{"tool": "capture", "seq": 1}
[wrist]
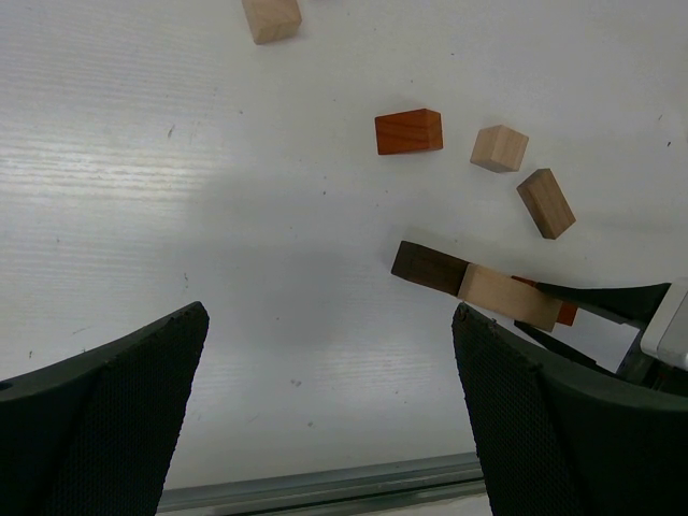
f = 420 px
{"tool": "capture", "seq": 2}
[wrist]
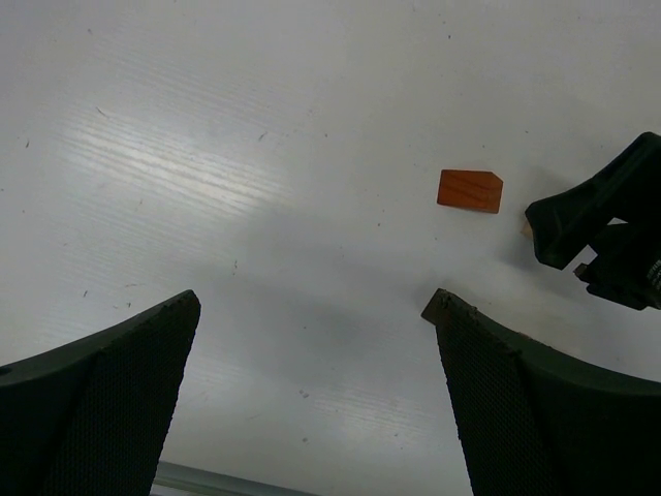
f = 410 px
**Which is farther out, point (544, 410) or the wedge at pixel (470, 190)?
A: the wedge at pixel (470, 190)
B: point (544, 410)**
A

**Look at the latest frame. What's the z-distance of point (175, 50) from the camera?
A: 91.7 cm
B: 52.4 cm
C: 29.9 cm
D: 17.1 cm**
C

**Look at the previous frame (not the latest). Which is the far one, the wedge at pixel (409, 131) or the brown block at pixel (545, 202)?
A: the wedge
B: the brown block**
B

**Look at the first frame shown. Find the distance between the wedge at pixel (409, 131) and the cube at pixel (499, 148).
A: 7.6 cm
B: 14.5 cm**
A

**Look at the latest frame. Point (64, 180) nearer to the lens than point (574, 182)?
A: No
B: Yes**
B

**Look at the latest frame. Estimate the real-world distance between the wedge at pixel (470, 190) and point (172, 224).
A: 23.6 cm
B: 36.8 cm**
A

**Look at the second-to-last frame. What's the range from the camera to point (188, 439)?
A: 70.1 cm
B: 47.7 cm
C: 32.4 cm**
C

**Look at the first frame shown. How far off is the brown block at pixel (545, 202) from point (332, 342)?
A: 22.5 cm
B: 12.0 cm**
A

